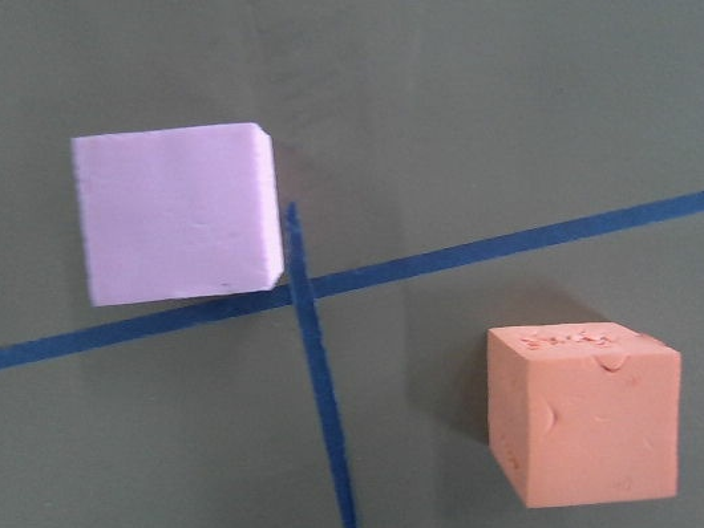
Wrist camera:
Seen from the camera, the spot at pixel (31, 110) lies at a depth of 270 mm.
In camera coordinates, the spot at pixel (195, 378) has a depth of 286 mm.
The estimated depth of the spot at pixel (440, 313) from the camera is 289 mm.
The camera is separated from the spot at pixel (593, 93) by 281 mm.
The distance from the spot at pixel (247, 246) to the spot at pixel (114, 300) is 50 mm.
Along the camera's viewing axis, the spot at pixel (247, 246) is 223 mm out.
From the viewpoint of this photo, the spot at pixel (375, 255) is 284 mm away.
The spot at pixel (31, 110) and the spot at pixel (440, 313) sit about 200 mm from each other.
